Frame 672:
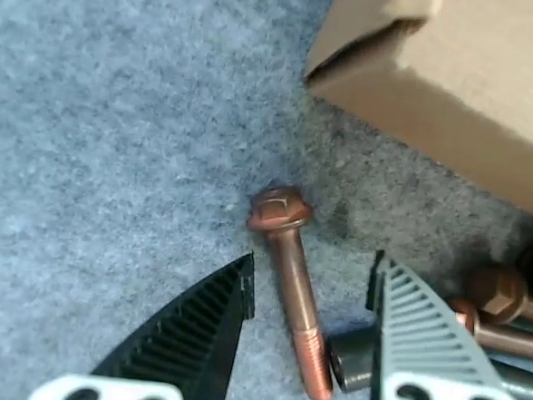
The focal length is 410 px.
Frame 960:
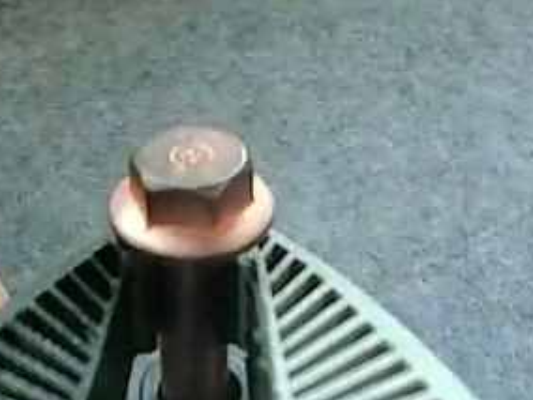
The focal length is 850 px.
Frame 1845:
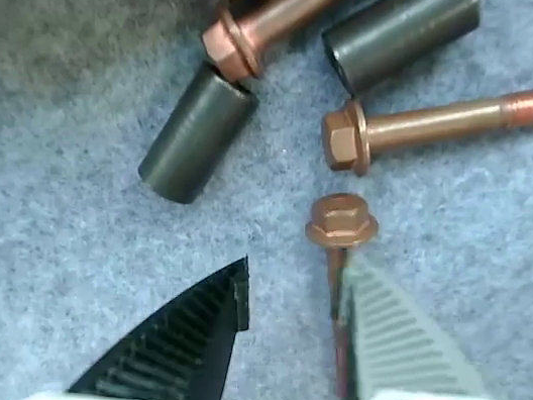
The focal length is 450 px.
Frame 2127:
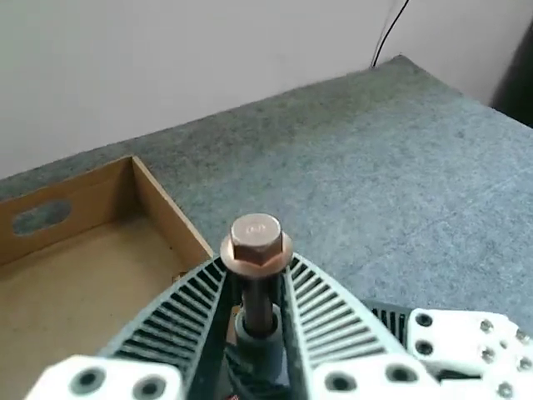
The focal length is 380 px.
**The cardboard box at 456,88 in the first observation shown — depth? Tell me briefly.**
About 2.7 in from the camera.

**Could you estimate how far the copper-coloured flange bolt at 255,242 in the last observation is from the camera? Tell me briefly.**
Roughly 4.3 in from the viewpoint.

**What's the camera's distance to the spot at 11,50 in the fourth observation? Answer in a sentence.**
The camera is 13.6 in from the spot at 11,50 in the fourth observation.

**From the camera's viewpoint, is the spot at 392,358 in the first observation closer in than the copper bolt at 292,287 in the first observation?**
yes

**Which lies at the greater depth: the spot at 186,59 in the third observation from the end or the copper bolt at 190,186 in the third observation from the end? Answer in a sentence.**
The spot at 186,59 in the third observation from the end sits farther back.

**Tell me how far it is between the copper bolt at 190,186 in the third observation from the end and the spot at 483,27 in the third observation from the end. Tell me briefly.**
Estimated: 15.9 in.

